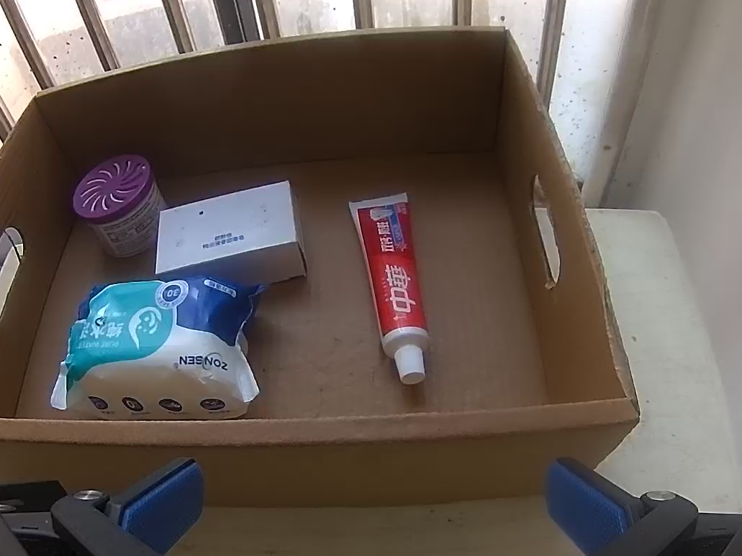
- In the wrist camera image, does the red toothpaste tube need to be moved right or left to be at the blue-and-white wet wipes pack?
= left
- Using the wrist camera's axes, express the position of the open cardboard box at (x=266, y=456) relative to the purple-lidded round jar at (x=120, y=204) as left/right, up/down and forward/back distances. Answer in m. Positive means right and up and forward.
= [0.138, -0.140, -0.135]
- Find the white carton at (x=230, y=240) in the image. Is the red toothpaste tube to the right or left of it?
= right
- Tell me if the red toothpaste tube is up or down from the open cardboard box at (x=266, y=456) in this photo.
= up
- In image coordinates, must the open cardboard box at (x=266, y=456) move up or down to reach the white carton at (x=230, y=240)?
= up
